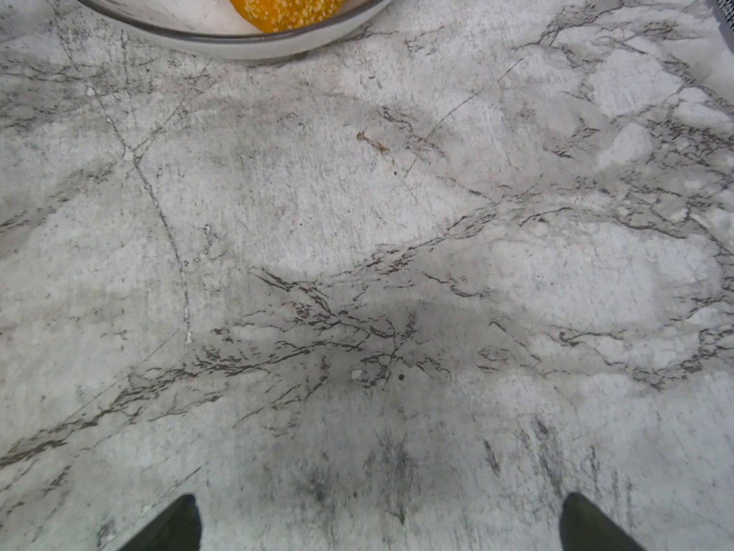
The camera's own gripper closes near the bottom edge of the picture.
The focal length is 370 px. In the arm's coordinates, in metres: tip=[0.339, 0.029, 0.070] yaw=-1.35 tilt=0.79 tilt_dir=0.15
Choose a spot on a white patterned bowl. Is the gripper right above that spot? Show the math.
White patterned bowl: pixel (187, 19)
Spot straight below the gripper: (373, 492)
Error right in the image ~ -0.103 m
Error up in the image ~ 0.216 m
Image right, in the arm's axes = (cos(yaw), sin(yaw)) = (cos(-1.35), sin(-1.35)) = (0.219, -0.976)
Image up, in the arm's axes = (-sin(yaw), cos(yaw)) = (0.976, 0.219)
Move = error right * image right + error up * image up = -0.103 * (0.219, -0.976) + 0.216 * (0.976, 0.219) = (0.188, 0.148) m
Goal = tip + move = (0.339, 0.029) + (0.188, 0.148) = (0.527, 0.177) m
Distance to move = sqrt(0.188**2 + 0.148**2) = 0.239 m
Lined up (within 0.02 m)? 0.239 >= 0.02, so no
